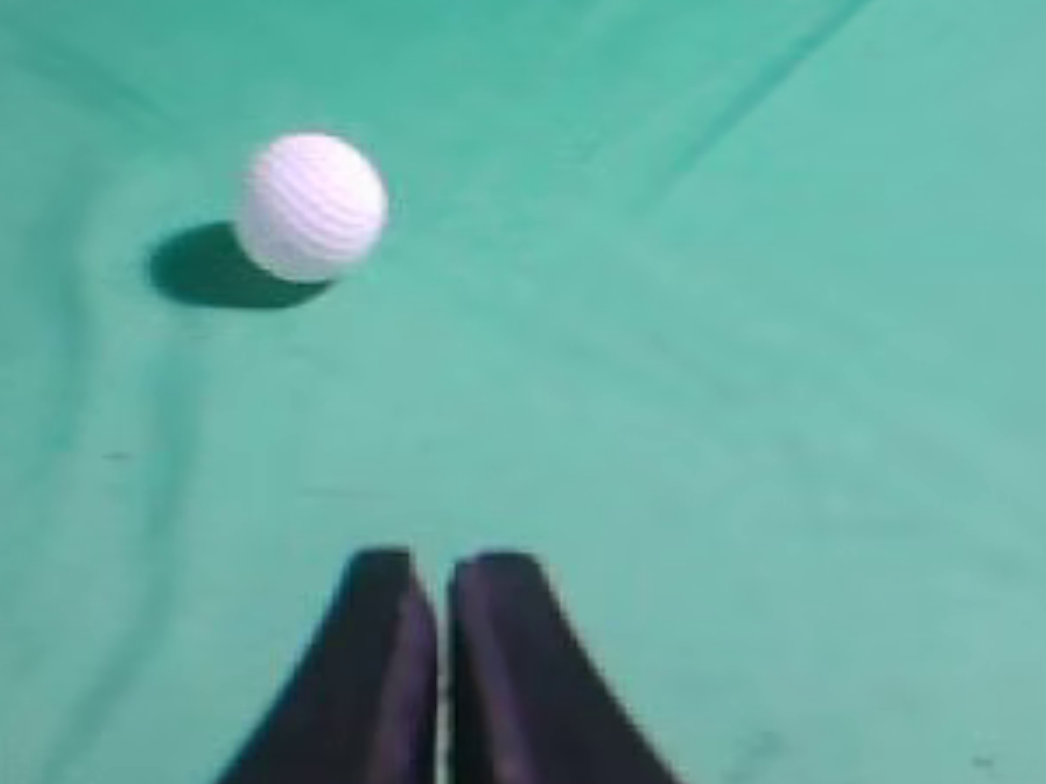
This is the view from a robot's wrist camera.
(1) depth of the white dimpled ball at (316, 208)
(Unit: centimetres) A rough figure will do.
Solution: Close to 45 centimetres.
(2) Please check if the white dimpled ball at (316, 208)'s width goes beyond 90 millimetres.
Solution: nope
